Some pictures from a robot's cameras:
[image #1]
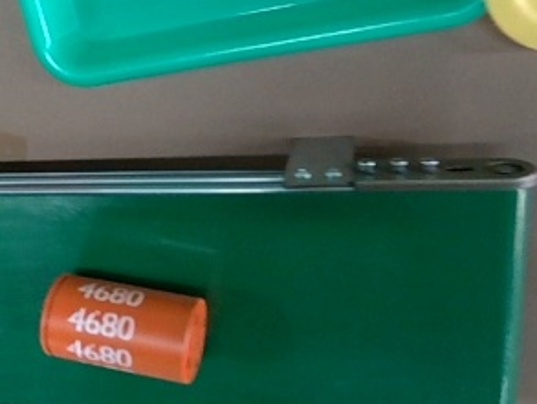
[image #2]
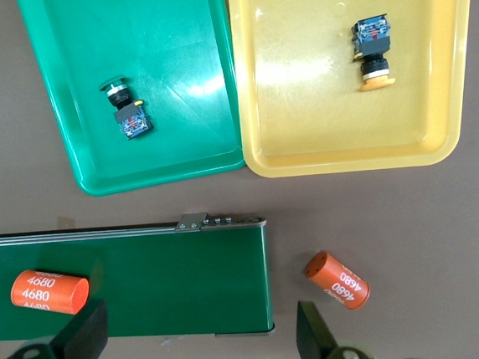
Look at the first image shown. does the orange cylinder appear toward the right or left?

Left.

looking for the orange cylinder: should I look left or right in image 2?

Left.

